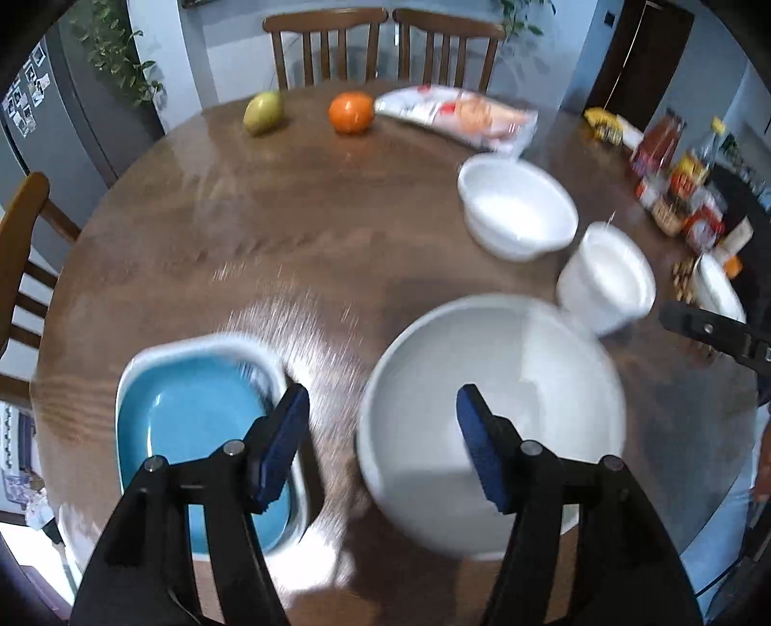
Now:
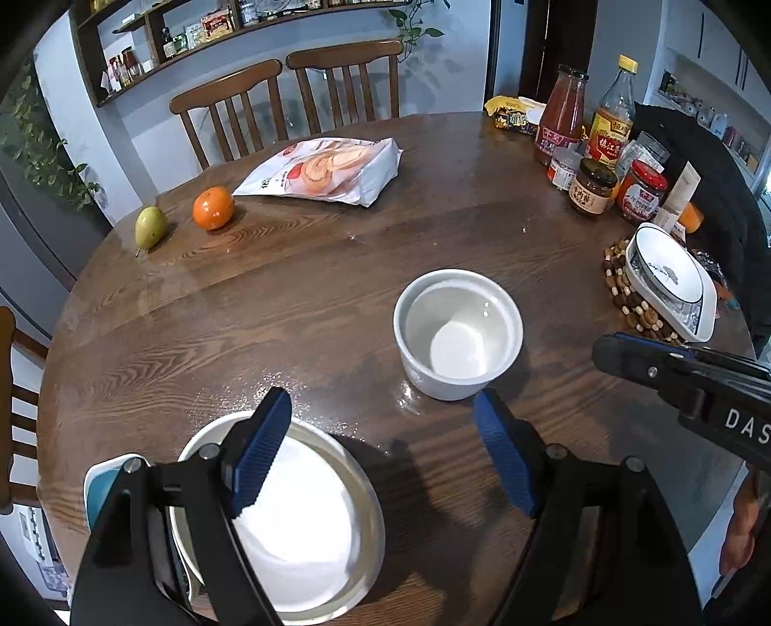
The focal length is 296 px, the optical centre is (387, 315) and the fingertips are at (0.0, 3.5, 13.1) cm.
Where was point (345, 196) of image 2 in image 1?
[499, 145]
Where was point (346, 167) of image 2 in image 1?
[503, 121]
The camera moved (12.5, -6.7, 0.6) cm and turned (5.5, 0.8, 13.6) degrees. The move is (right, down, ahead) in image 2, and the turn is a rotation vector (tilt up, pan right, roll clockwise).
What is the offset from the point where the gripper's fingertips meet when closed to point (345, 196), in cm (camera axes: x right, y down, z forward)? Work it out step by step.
Match in image 1: (499, 145)
Lens distortion: too large to triangulate
Depth by eye ≈ 30.8 cm
Right of the camera ≈ -4.6 cm
Down from the camera ≈ -13.3 cm
From the fingertips = (right, down, depth) - fingertips = (-4.6, -13.3, 30.8) - (0.0, 3.5, 13.1) = (-4.6, -16.8, 17.7) cm
Between the fingers? no
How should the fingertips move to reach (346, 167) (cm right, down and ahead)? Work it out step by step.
Match in image 1: (503, 121)
Lens distortion: too large to triangulate
Depth by eye ≈ 29.5 cm
Right of the camera ≈ -4.5 cm
Down from the camera ≈ -16.3 cm
From the fingertips = (right, down, depth) - fingertips = (-4.5, -16.3, 29.5) - (0.0, 3.5, 13.1) = (-4.5, -19.8, 16.4) cm
Between the fingers? no
